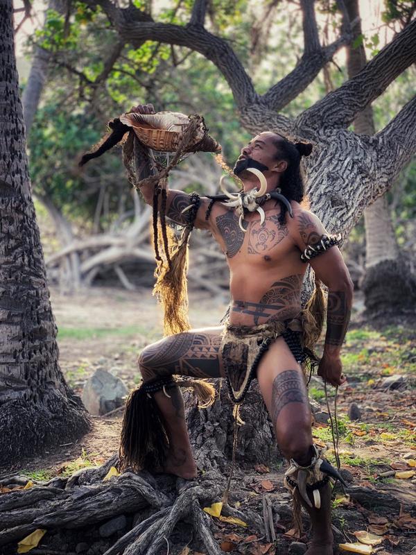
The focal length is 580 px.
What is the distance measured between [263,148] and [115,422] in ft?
8.92

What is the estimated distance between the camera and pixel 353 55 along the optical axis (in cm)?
798

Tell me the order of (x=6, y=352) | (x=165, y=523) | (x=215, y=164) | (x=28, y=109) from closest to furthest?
1. (x=165, y=523)
2. (x=6, y=352)
3. (x=28, y=109)
4. (x=215, y=164)

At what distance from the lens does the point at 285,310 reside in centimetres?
324

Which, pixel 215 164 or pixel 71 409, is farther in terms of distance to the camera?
pixel 215 164

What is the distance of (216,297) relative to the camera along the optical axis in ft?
52.4

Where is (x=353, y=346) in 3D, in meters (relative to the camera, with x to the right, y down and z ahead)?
(2.05, 0.97, 8.15)

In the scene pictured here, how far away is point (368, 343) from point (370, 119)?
129 inches

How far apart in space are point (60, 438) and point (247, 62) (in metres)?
8.55

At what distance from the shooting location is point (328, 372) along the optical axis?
3188 mm

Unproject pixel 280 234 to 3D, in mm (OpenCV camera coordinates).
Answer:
(402, -241, 3213)

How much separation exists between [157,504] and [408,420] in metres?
2.62

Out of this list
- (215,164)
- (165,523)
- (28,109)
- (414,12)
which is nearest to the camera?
(165,523)

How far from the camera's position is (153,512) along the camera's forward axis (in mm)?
3182

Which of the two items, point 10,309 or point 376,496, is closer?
point 376,496

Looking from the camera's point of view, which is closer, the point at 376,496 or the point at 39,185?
the point at 376,496

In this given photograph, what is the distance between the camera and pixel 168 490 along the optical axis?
3404mm

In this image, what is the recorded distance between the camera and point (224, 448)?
3857 millimetres

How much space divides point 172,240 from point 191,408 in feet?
3.78

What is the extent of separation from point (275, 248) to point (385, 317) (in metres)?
6.86

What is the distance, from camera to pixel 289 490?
2.92 meters

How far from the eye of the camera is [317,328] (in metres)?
3.39

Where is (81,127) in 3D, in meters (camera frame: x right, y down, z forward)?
(-3.33, -3.95, 15.22)
